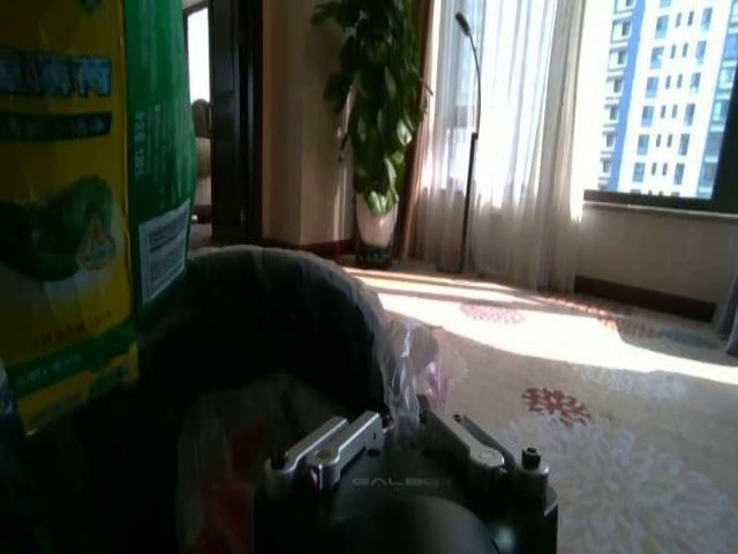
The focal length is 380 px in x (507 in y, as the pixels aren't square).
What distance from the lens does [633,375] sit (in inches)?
59.06

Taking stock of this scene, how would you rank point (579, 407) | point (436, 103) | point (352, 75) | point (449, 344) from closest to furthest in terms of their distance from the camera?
1. point (579, 407)
2. point (449, 344)
3. point (352, 75)
4. point (436, 103)

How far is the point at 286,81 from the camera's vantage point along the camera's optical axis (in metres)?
2.891

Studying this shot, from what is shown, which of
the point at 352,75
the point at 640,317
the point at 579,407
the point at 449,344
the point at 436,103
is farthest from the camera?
the point at 436,103

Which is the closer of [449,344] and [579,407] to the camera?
[579,407]

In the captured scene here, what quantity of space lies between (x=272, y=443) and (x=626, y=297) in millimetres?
2893

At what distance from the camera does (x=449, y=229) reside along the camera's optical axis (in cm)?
316.8

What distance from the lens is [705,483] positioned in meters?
0.958

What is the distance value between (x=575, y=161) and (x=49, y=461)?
2916 mm

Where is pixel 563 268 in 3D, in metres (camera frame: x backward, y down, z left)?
(-2.653, -0.085, -1.366)

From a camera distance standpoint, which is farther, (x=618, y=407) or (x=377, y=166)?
(x=377, y=166)

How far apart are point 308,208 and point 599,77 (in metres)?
2.190

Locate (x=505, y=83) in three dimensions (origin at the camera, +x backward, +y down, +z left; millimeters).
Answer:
(-2769, -1115, -998)

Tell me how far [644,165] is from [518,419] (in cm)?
213.3

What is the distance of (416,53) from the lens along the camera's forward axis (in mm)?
2793

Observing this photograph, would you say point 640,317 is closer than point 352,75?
Yes

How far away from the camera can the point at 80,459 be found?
0.184 metres

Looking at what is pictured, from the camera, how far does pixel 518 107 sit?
2.730m

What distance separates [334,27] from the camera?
290.5cm

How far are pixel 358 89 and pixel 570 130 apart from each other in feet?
4.772

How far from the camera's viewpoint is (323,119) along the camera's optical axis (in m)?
2.972

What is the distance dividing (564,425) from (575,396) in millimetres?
207

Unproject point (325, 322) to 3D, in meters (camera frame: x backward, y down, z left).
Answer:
(-0.219, 0.017, 0.027)
